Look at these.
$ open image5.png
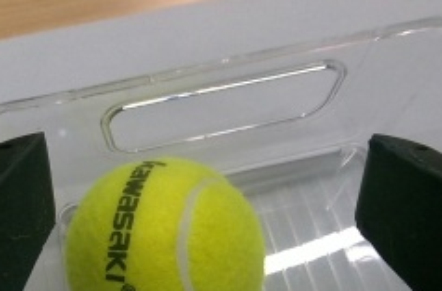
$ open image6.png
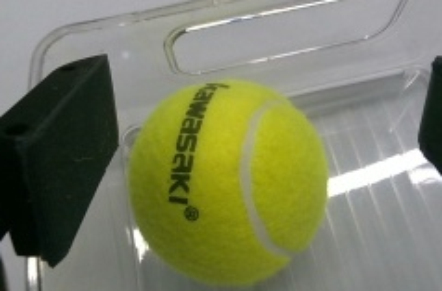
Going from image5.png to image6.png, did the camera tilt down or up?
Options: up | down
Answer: down
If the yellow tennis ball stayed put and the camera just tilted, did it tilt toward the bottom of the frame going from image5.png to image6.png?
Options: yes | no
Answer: yes
